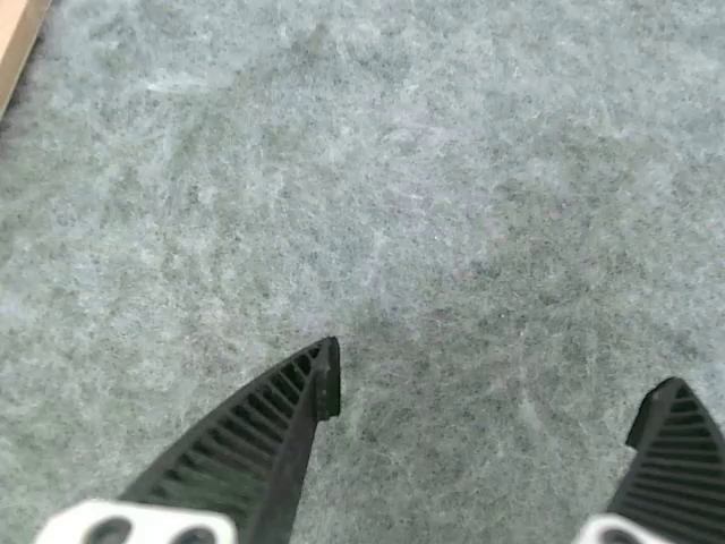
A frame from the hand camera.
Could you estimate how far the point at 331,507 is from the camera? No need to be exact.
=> Around 5 in
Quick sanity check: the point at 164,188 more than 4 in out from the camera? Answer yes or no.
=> Yes
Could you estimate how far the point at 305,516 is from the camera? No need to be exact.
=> Around 5 in
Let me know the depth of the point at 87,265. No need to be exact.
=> Around 6 in
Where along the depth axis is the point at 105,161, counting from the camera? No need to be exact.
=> Around 6 in
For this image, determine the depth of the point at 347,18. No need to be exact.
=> Around 7 in
